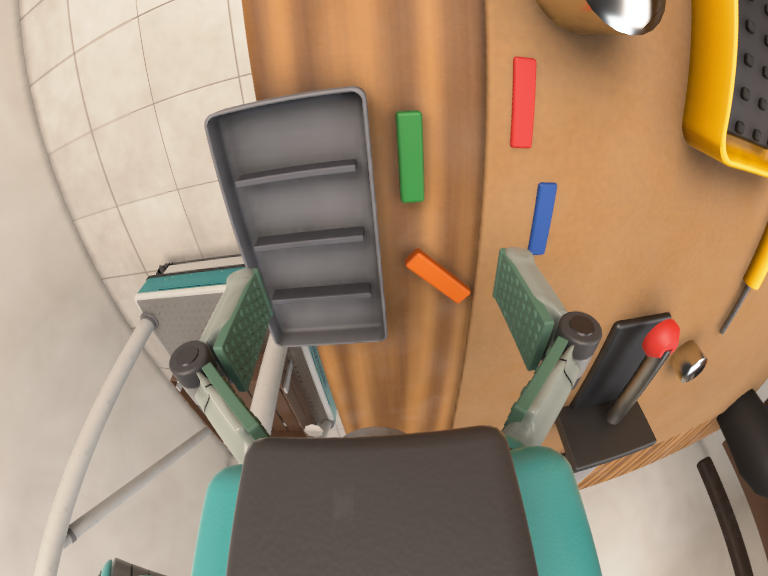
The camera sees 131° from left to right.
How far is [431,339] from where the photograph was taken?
0.837 ft

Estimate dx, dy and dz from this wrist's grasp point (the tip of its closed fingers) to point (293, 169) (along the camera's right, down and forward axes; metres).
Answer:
(-0.044, -0.057, 0.023)

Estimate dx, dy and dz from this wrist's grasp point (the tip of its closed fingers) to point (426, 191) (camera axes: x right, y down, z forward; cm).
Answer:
(2.5, -5.1, 4.5)

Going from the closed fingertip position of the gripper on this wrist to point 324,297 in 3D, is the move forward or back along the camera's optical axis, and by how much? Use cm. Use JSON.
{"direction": "forward", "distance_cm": 6.9}

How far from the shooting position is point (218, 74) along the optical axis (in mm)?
726

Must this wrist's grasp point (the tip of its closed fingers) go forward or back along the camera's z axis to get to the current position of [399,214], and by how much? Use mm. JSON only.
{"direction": "forward", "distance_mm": 54}

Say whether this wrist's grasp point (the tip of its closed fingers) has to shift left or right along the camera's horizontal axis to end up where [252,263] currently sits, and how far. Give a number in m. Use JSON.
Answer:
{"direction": "left", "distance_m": 0.078}

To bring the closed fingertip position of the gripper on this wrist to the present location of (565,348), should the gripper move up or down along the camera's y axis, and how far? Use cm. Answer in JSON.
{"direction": "down", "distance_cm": 2.1}

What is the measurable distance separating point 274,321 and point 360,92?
0.159m

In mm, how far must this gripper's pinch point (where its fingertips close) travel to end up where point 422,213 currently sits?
71

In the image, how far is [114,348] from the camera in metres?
1.171

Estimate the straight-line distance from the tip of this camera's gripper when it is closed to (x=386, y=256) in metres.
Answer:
0.073

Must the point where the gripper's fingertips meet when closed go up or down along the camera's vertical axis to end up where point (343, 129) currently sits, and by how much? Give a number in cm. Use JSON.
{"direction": "up", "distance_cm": 7.7}

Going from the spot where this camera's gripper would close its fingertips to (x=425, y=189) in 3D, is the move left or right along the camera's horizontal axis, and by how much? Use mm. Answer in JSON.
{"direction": "right", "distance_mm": 25}

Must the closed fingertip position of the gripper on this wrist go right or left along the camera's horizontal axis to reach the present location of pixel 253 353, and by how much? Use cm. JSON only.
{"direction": "left", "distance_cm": 4.8}

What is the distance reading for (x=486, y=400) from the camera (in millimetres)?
305

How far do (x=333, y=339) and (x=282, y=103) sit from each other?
0.507 feet

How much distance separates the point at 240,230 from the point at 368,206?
7.4cm

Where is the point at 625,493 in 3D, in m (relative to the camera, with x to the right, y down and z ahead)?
(1.638, 1.394, 1.560)

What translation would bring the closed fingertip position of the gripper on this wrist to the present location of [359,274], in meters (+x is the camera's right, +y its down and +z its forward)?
(-0.014, -0.005, 0.075)
